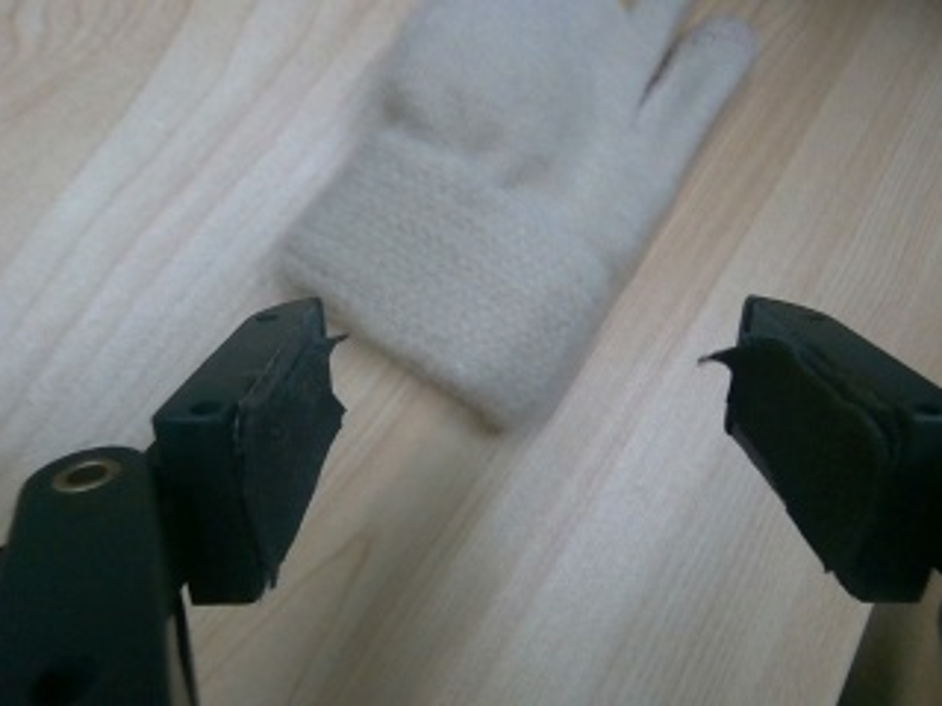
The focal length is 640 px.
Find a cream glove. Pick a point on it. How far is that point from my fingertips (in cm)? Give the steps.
Where the fingertips would meet: pixel (517, 325), depth ≈ 10.8 cm
Cream glove: pixel (463, 245), depth ≈ 16.0 cm
Forward = object depth - fingertip depth = 16.0 - 10.8 = 5.2 cm
Right of the fingertips ≈ -1.1 cm
Down from the fingertips ≈ -2.2 cm
Straight-line distance = √(forward² + right² + down²) = √(5.2² + (-1.1)² + (-2.2)²) = 5.8 cm
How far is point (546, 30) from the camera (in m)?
0.180
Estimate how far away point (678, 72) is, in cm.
20.8
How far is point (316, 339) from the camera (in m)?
0.095
